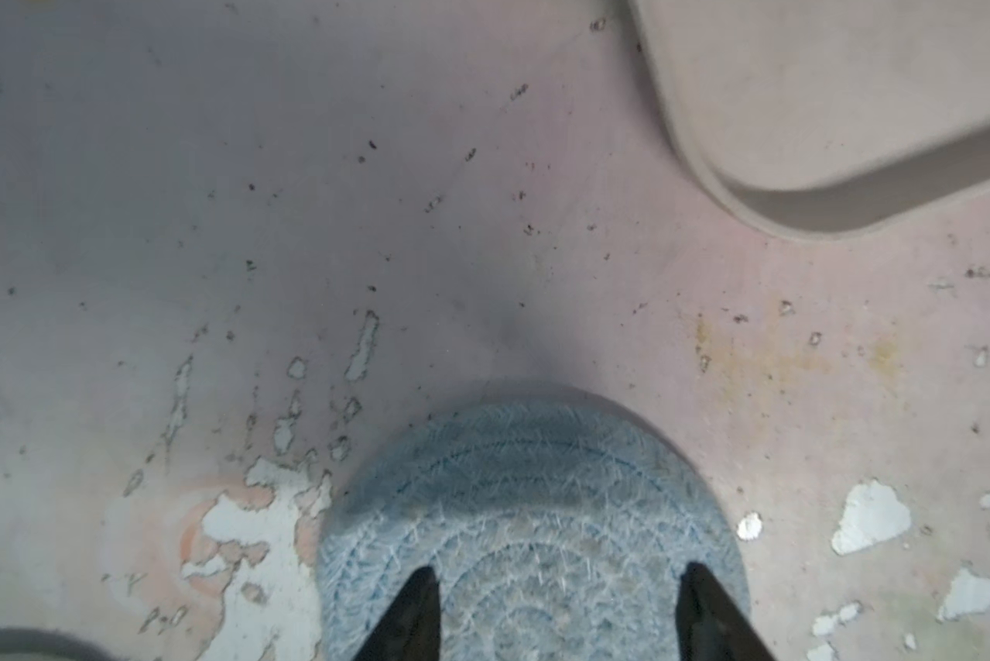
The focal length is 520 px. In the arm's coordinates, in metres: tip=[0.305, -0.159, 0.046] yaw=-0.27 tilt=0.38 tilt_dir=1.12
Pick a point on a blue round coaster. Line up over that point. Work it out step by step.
Blue round coaster: at (557, 517)
Spot straight below the gripper: (542, 479)
Offset right in the image: about 0.004 m
Offset up in the image: about -0.009 m
Image right, in the arm's axes = (cos(yaw), sin(yaw)) = (cos(-0.27), sin(-0.27)) = (0.964, -0.267)
Image up, in the arm's axes = (-sin(yaw), cos(yaw)) = (0.267, 0.964)
Move = offset right * image right + offset up * image up = 0.004 * (0.964, -0.267) + (-0.009) * (0.267, 0.964) = (0.001, -0.010) m
Target = tip + move = (0.305, -0.159) + (0.001, -0.010) = (0.306, -0.169) m
Length of the move = sqrt(0.001^2 + (-0.010)^2) = 0.010 m
Already lined up (within 0.02 m)? 0.010 < 0.02, so yes
